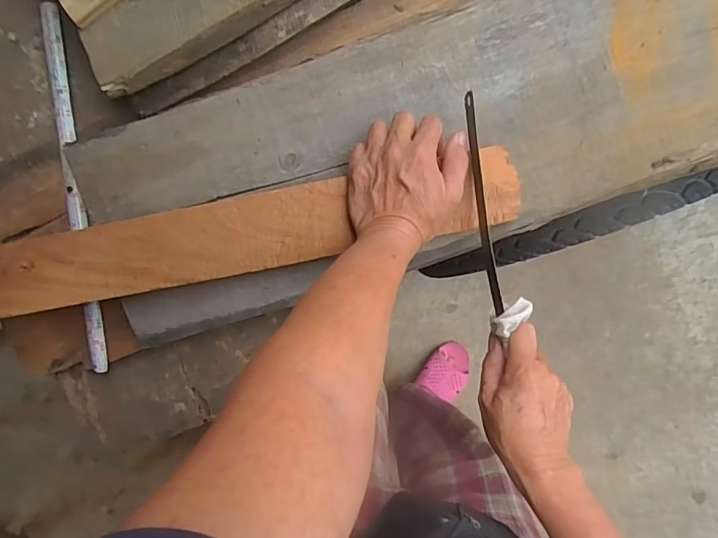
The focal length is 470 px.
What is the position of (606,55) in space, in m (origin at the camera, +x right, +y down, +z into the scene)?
(0.225, -0.194, 0.446)

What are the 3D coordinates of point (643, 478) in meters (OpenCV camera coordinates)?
(0.683, 0.506, 1.126)

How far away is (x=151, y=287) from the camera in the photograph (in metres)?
0.459

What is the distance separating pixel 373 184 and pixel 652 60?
28.1 cm

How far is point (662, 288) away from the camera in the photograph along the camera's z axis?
109.6 centimetres

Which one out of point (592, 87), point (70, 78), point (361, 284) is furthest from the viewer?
point (70, 78)

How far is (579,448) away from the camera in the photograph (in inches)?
43.79

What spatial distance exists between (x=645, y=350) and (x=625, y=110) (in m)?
0.850

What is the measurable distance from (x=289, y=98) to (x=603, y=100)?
0.291 metres

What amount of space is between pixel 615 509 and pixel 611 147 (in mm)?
1033

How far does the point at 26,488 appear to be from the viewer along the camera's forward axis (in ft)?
4.415

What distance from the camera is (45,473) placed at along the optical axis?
4.497 feet

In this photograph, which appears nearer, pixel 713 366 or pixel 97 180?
pixel 97 180

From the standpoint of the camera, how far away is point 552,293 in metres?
1.121

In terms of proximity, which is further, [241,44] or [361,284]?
[241,44]

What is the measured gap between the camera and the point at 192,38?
0.439 metres

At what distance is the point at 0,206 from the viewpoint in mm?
514

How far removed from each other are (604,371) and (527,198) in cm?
83.9

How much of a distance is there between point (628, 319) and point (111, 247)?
42.97 inches

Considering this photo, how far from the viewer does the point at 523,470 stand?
380mm

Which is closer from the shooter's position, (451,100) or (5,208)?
(451,100)

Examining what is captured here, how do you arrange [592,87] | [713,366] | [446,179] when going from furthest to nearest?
[713,366]
[592,87]
[446,179]

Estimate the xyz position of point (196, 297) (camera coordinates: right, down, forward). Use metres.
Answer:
(-0.165, 0.029, 0.473)
